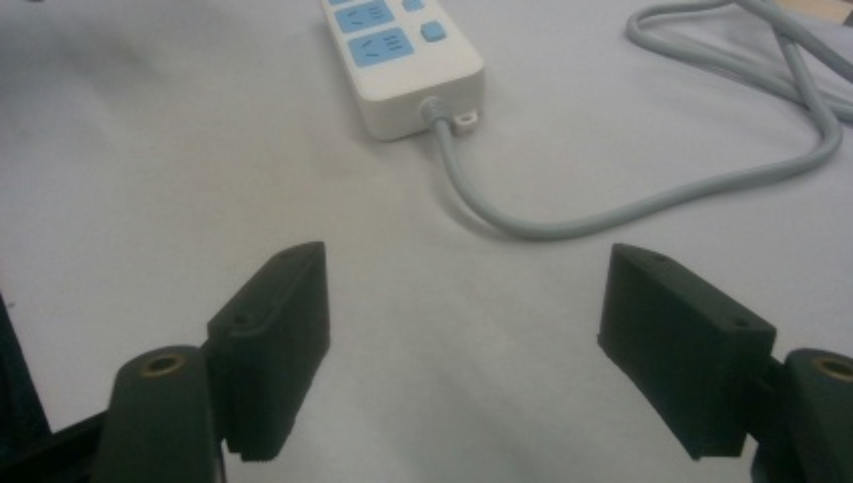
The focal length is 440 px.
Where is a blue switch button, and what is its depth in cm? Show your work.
Pixel: (383, 45)
Edge pixels: (352, 54), (407, 40)
Size in the image = √((407 − 352)² + (54 − 40)²) = 57 px
Physical size ≈ 3.3 cm
Distance from the camera = focal length × physical size / size in the image = 440 × 3.3 / 57 = 25.5 cm
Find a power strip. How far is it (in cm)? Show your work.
Pixel: (413, 61)
Edge pixels: (346, 71), (478, 54)
Size in the image = √((478 − 346)² + (71 − 54)²) = 133 px
Physical size ≈ 7.4 cm
Distance from the camera = focal length × physical size / size in the image = 440 × 7.4 / 133 = 24.5 cm
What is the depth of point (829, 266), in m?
0.192
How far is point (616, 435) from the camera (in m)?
0.154
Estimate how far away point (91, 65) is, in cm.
31.1
